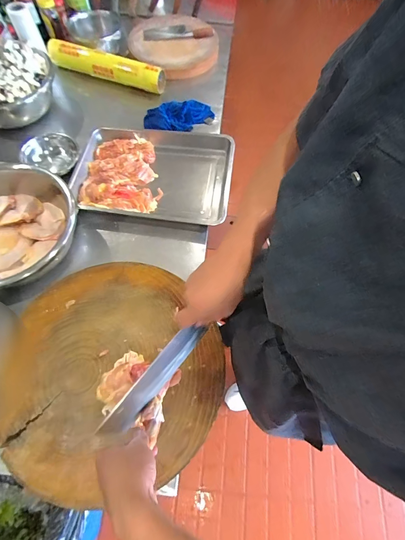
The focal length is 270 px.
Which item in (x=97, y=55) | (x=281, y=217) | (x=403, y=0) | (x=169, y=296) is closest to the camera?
(x=403, y=0)

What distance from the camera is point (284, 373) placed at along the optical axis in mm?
389

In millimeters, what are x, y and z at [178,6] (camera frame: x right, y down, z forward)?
(-106, -1148, 1184)

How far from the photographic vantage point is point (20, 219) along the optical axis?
0.735m

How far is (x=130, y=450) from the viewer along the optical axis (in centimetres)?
34.9

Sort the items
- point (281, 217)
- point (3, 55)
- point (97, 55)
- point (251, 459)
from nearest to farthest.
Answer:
point (281, 217)
point (3, 55)
point (97, 55)
point (251, 459)

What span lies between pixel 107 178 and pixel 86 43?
618 millimetres

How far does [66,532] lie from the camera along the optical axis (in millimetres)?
579

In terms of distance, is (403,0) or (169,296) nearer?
(403,0)

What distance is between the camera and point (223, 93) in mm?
1063

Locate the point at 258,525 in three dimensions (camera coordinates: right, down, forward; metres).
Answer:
(0.238, 1.077, 1.149)

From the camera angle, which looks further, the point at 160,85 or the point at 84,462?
the point at 160,85

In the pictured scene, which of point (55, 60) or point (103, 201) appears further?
point (55, 60)

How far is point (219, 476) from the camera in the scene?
122.0 cm

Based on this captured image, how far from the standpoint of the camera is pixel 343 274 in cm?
23.0

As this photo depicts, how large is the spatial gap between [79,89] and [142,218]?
68.8 cm

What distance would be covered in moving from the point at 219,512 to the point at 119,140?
153.2 cm

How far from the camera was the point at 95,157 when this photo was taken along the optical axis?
0.933 m

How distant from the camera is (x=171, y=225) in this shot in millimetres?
820

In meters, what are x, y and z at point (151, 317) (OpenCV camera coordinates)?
(-0.112, 0.105, 0.602)

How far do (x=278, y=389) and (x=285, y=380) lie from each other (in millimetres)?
24

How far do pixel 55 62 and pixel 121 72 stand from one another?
0.301 meters

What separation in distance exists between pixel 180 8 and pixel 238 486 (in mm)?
2110
